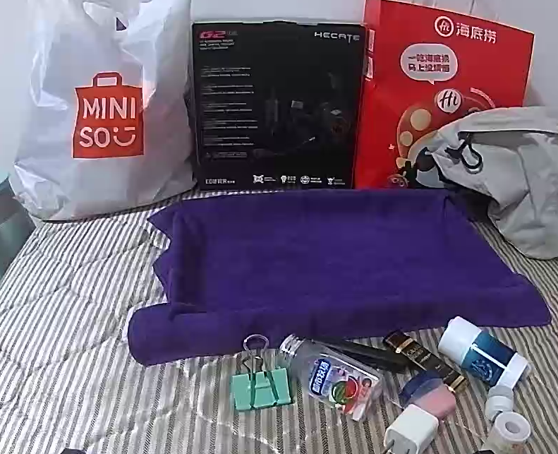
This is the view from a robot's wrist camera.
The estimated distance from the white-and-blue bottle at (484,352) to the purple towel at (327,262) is 19.2 centimetres.
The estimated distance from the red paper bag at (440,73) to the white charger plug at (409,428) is 42.8 centimetres.
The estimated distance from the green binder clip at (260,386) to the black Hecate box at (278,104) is 36.5 centimetres.
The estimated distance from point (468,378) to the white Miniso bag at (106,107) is 46.3 centimetres.
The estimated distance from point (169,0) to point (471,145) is 39.5 centimetres.
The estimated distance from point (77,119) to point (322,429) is 43.0 centimetres.
